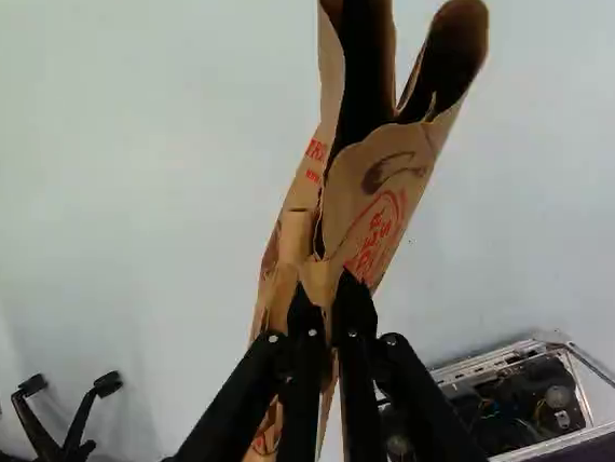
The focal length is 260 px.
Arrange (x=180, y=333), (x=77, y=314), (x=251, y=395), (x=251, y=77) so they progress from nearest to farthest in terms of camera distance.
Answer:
(x=251, y=395) → (x=251, y=77) → (x=180, y=333) → (x=77, y=314)

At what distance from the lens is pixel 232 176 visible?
777 mm

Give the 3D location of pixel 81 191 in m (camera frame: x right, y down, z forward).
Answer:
(-0.739, -0.131, 0.911)

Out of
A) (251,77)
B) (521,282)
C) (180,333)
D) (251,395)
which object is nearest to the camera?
(251,395)

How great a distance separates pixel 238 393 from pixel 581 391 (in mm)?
908

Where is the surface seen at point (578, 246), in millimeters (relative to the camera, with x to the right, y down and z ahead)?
(668, 38, 571)

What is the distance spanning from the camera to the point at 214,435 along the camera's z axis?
8.8cm

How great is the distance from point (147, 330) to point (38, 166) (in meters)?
0.669

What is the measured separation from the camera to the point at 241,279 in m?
0.813

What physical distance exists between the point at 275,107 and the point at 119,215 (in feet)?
2.017

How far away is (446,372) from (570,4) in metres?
0.933

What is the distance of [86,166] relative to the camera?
2.931ft

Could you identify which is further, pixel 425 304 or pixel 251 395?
pixel 425 304

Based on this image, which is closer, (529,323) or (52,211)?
(529,323)

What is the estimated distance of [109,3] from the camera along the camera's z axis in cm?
80.2

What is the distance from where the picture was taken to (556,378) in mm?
501

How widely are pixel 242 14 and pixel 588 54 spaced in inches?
34.18

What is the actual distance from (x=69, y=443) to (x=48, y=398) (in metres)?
0.321

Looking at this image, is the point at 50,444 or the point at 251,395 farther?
the point at 50,444

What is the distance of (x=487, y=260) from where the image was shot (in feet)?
2.065

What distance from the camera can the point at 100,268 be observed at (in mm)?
935

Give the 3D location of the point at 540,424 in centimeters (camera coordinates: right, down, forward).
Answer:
(50.8, 42.6, 51.1)

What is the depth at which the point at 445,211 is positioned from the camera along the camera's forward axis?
2.109ft
